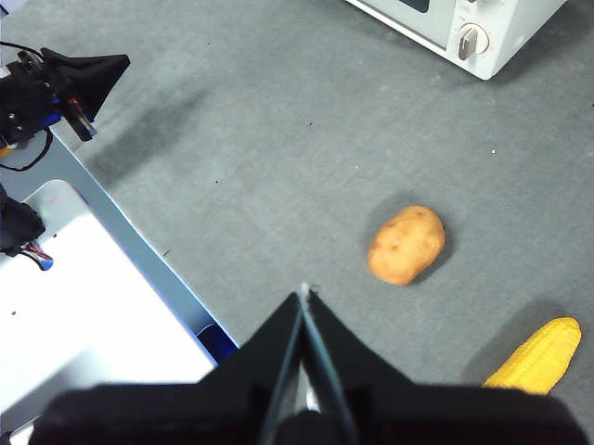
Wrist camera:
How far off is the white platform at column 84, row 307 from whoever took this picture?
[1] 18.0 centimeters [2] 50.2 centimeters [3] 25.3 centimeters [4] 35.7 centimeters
[2]
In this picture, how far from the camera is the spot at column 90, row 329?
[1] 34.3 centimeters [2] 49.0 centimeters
[2]
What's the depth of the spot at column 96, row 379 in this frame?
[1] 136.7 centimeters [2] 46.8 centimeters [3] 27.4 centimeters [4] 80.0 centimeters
[2]
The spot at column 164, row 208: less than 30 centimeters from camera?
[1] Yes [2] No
[2]
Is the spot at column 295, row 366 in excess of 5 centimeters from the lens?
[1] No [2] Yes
[2]
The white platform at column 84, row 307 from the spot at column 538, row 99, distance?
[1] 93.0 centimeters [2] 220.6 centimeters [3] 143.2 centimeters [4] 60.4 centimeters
[4]
